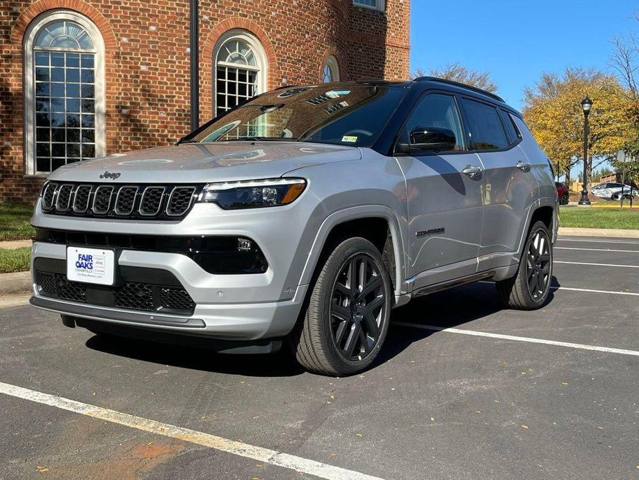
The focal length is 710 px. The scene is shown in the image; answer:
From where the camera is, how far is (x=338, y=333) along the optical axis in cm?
425

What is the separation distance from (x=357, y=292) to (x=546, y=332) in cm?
219

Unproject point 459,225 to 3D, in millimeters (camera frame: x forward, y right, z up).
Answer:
(5301, 1047, 106)

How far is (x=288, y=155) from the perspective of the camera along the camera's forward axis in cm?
415

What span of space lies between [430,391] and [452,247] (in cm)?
142

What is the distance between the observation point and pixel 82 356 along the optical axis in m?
4.84

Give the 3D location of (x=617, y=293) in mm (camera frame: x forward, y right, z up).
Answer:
(7773, 3267, -586)

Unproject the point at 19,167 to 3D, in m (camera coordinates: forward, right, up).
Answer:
(14.45, -6.10, 1.48)

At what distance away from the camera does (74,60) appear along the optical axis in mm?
14859

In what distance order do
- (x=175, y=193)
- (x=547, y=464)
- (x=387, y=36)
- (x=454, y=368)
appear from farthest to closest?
1. (x=387, y=36)
2. (x=454, y=368)
3. (x=175, y=193)
4. (x=547, y=464)

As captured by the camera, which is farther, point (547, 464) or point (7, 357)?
point (7, 357)

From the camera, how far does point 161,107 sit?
1538 centimetres

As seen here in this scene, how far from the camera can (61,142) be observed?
14.9m

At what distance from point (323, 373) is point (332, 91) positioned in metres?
2.32

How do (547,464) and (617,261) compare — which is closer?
(547,464)

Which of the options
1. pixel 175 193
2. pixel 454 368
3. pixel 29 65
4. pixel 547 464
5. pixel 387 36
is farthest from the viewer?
pixel 387 36

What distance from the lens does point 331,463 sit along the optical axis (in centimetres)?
311

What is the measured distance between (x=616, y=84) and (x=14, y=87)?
144 ft

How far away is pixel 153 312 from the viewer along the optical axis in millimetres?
3848

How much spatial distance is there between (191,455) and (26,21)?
13459 millimetres

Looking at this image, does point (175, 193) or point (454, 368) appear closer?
point (175, 193)

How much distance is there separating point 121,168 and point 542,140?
5890cm

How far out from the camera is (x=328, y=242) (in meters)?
4.23
